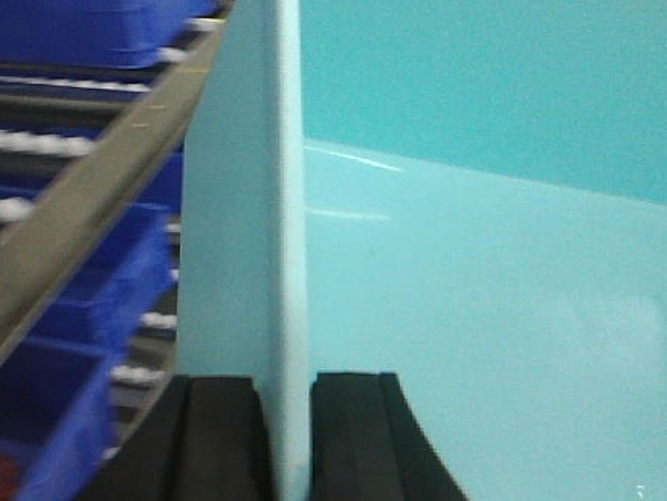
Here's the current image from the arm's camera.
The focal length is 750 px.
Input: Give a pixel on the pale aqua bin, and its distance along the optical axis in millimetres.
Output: [533, 303], 264 millimetres
